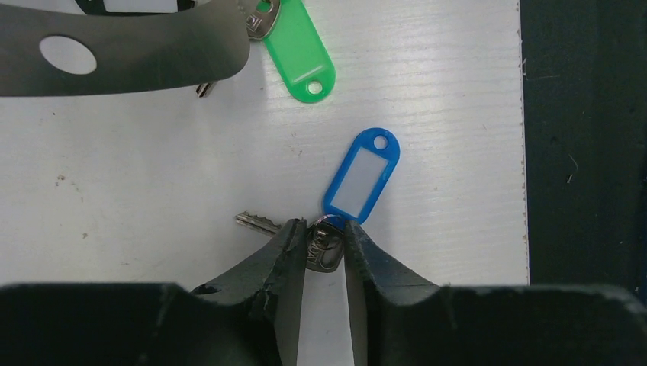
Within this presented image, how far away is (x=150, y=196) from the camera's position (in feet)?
0.486

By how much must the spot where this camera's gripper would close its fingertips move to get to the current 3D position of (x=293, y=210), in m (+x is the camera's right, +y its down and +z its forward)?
(-0.014, -0.007, 0.003)

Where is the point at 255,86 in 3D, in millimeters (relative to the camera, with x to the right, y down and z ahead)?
(-31, -43, 143)

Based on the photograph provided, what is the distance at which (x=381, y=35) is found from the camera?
0.142 metres

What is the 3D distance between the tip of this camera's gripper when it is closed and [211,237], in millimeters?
53

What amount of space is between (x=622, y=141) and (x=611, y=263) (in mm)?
61

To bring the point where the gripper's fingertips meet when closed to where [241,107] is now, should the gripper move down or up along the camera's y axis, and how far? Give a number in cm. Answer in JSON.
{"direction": "up", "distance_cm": 5.2}

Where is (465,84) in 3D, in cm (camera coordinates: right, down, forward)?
(6.1, -4.5, 14.7)

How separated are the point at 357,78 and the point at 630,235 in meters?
0.157

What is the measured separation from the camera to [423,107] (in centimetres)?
14.8

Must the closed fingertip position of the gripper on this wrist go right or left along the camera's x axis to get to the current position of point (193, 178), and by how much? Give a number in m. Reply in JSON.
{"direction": "left", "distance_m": 0.059}

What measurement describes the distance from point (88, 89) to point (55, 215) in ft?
0.193

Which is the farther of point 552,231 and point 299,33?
point 552,231

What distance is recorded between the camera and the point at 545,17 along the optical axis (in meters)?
0.145

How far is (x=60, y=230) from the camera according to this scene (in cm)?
14.9

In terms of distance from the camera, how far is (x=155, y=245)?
0.152 m

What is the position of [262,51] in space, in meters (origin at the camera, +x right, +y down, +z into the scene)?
(-0.028, -0.057, 0.141)

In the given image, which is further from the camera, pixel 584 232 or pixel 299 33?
pixel 584 232

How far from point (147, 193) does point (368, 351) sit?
12.1cm

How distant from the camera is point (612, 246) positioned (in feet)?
0.536

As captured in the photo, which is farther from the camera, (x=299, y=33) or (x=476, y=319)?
(x=299, y=33)

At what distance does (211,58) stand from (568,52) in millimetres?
158

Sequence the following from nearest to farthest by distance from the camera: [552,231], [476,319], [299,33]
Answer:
1. [476,319]
2. [299,33]
3. [552,231]

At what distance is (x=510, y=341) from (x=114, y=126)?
16.2 centimetres

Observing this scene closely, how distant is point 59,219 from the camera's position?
14.8 centimetres

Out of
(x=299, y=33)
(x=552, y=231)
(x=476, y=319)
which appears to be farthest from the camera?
(x=552, y=231)

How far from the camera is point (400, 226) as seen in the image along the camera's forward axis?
0.511 feet
